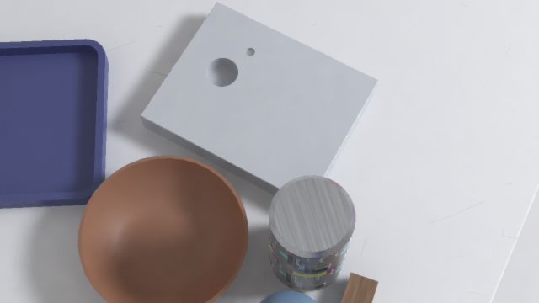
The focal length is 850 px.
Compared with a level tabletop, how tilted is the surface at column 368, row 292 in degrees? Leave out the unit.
0
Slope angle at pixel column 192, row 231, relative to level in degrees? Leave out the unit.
0
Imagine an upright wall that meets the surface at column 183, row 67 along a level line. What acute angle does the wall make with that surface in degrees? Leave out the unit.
90
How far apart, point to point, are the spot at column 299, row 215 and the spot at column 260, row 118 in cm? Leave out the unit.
16.0
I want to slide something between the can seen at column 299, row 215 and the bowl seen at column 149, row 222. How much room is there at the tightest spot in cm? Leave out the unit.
1.8
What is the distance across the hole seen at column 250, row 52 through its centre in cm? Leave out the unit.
0.9
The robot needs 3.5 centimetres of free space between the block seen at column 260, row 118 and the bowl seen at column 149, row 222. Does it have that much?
No.
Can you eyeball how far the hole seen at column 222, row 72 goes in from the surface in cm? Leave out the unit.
1.6
